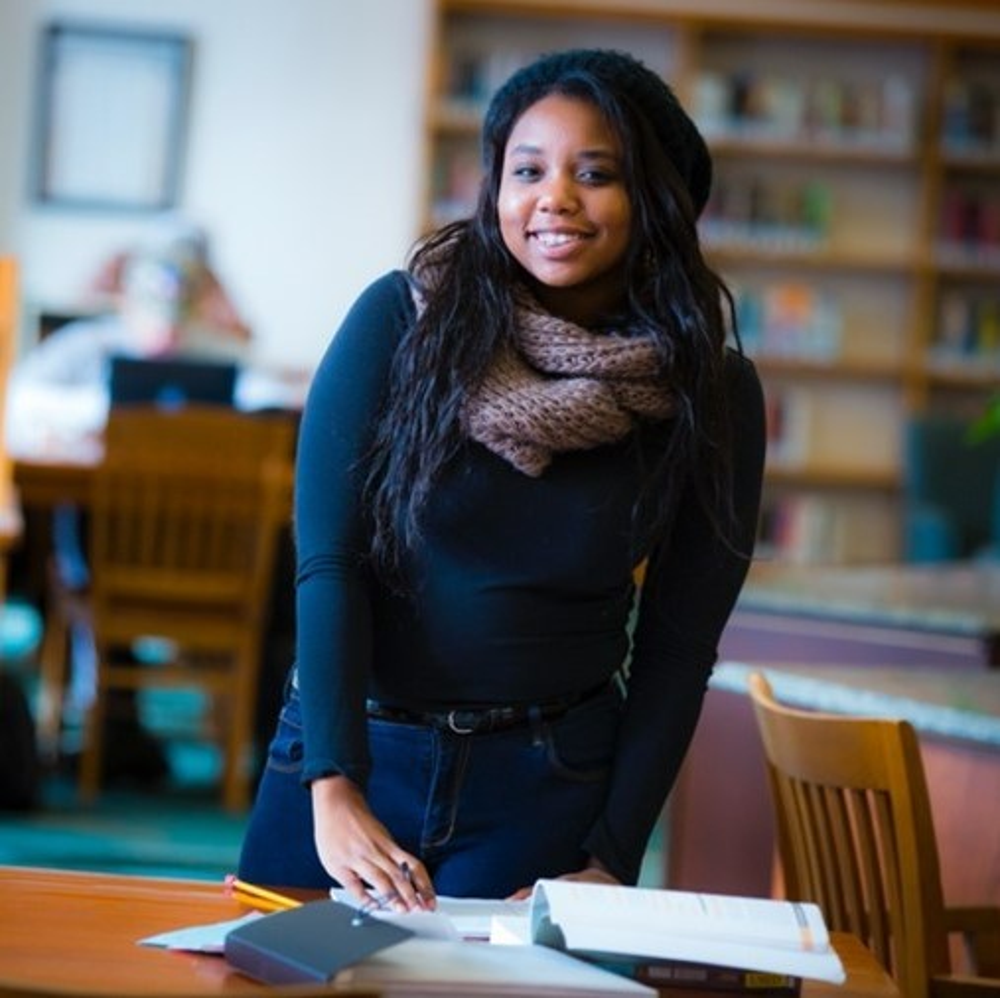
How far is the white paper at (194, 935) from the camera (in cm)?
345.9
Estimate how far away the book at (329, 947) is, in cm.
334.4
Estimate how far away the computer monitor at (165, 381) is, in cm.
1031.3
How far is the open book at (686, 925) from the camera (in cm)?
344.0
